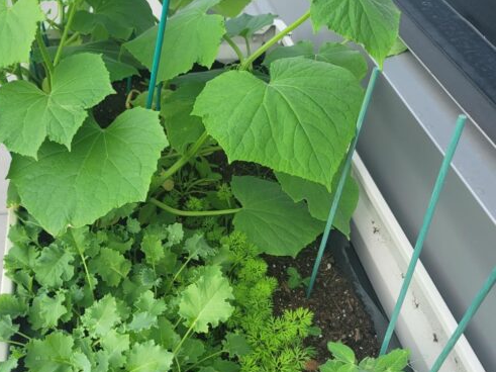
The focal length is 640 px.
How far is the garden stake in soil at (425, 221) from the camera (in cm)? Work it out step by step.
Edges: (463, 115), (381, 354)
Physical span ≈ 28.2 cm
Apparent span = √((463 - 381)² + (354 - 115)²) = 253 px
Distance from the camera = focal length × physical span / apparent span = 640 × 28.2 / 253 = 71.3 cm
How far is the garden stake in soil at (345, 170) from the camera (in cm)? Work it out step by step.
Edges: (377, 66), (308, 295)
Physical span ≈ 34.4 cm
Apparent span = √((377 - 308)² + (295 - 66)²) = 239 px
Distance from the camera = focal length × physical span / apparent span = 640 × 34.4 / 239 = 92.1 cm
